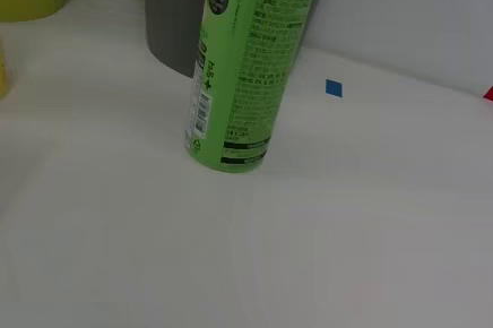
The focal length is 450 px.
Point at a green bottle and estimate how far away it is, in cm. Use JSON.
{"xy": [252, 37], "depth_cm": 25.9}
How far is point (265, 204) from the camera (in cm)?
31.5
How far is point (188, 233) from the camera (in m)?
0.274
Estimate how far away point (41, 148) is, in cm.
29.7
